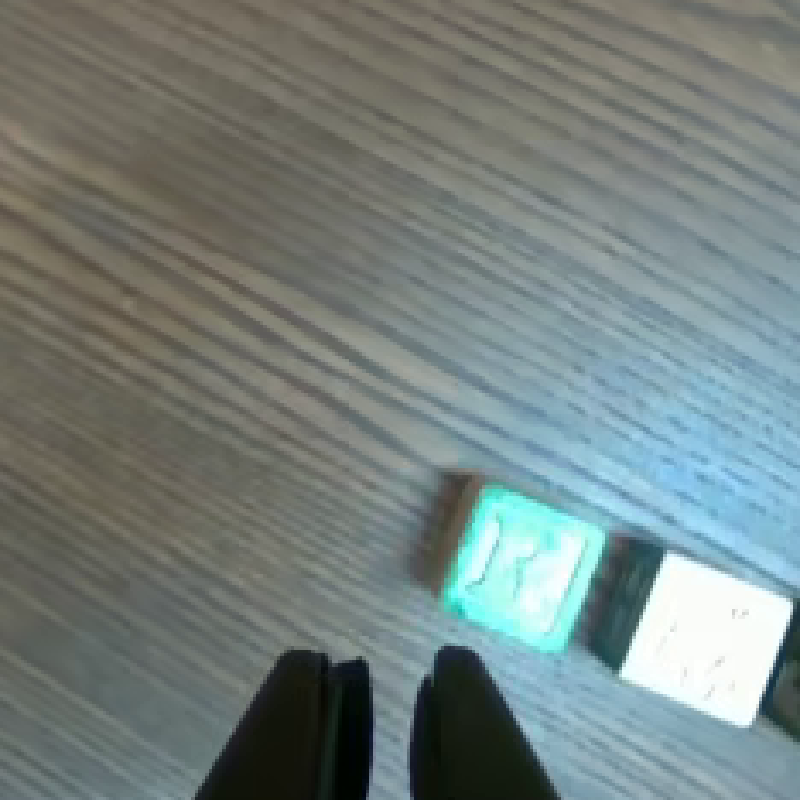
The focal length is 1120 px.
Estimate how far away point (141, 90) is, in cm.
28.5
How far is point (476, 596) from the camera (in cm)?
24.2
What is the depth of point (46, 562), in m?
0.27
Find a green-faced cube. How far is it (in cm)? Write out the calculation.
Position in the image: (528, 558)
Edge pixels: (492, 626), (543, 503)
Apparent size = √((543 − 492)² + (626 − 503)²) = 133 px
Real size ≈ 2.9 cm
Depth = focal length × real size ÷ apparent size = 1120 × 2.9 ÷ 133 = 24.4 cm
